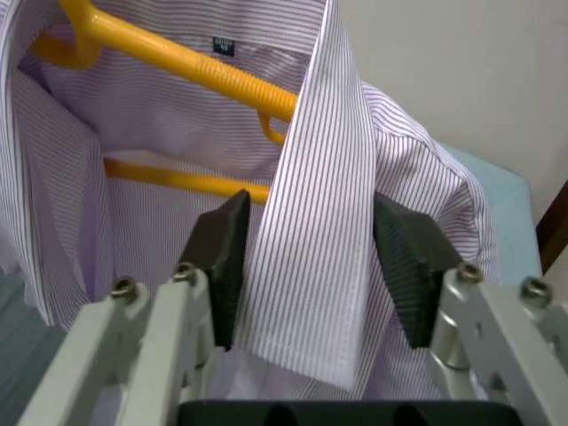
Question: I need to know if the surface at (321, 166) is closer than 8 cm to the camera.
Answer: nope

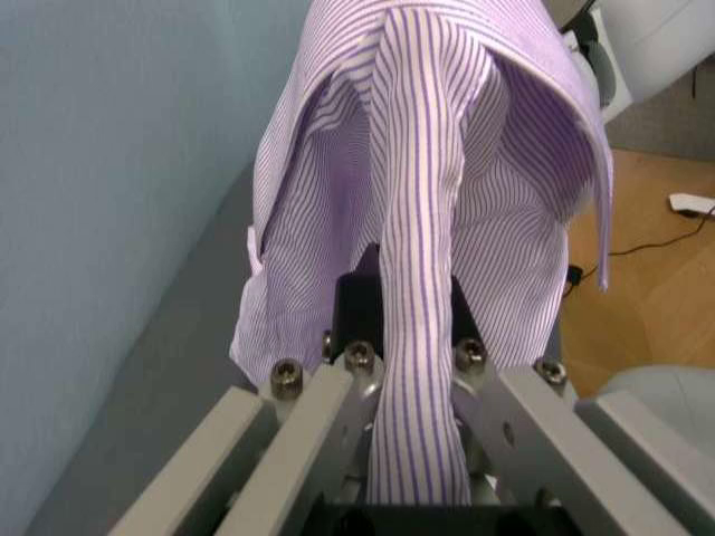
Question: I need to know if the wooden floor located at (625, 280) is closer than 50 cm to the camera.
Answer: nope

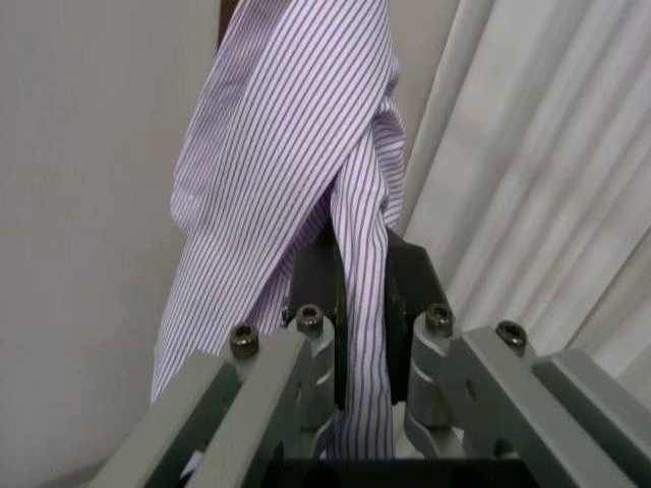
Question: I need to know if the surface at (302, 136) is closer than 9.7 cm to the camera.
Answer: nope

